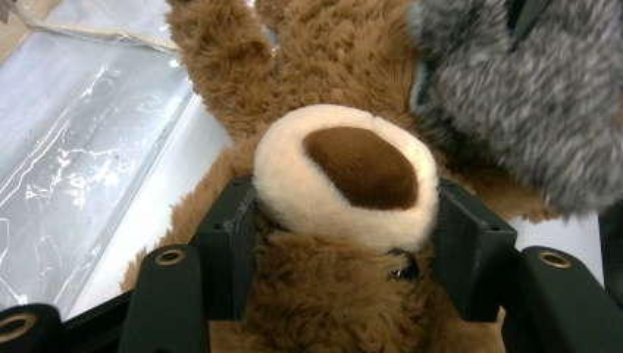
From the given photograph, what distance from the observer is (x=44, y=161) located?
0.25m

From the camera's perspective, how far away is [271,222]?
10.1 centimetres

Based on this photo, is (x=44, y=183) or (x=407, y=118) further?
(x=44, y=183)

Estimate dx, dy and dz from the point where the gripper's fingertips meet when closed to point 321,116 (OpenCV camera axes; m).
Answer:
(-0.006, -0.030, 0.007)

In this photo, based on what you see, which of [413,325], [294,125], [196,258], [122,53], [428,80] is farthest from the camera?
[122,53]

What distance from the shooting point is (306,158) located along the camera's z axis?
0.10m

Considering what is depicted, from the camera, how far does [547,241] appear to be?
200 mm

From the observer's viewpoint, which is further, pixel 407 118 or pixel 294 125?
pixel 407 118

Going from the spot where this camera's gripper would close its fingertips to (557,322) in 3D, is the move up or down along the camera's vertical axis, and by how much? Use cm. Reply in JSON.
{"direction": "down", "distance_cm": 1.7}

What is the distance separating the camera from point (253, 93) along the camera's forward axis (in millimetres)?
170

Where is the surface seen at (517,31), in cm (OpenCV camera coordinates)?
(8.0, -5.6, 12.3)

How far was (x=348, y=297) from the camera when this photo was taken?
0.294 ft

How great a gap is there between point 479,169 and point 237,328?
0.358 ft

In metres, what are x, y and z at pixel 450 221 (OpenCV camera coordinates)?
(0.038, 0.012, 0.087)

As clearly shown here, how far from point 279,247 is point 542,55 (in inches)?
4.61

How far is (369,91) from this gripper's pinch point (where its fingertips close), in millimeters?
63

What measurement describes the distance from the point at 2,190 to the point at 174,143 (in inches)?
5.30

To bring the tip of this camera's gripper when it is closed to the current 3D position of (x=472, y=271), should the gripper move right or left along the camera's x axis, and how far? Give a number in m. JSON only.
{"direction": "right", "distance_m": 0.029}

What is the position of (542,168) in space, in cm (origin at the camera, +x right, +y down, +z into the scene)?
(8.2, -0.3, 11.2)

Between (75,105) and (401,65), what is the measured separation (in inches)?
10.83

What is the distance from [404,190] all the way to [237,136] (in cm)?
11.1

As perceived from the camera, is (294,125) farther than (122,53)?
No

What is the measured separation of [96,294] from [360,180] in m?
0.20

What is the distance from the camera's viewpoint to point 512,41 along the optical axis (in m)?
0.12

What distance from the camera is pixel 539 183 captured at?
0.11m

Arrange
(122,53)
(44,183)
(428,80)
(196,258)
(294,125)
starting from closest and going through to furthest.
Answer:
1. (196,258)
2. (294,125)
3. (428,80)
4. (44,183)
5. (122,53)

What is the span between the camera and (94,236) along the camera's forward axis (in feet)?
0.73
